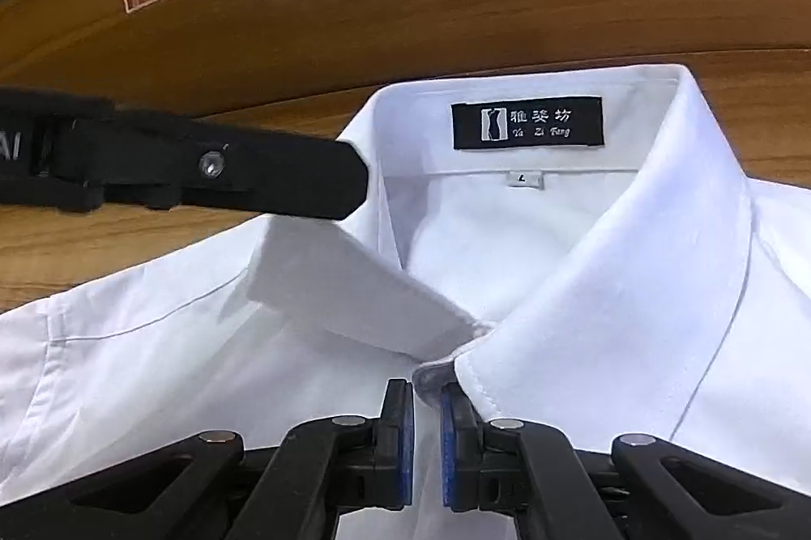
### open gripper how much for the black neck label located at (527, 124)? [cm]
1.6 cm

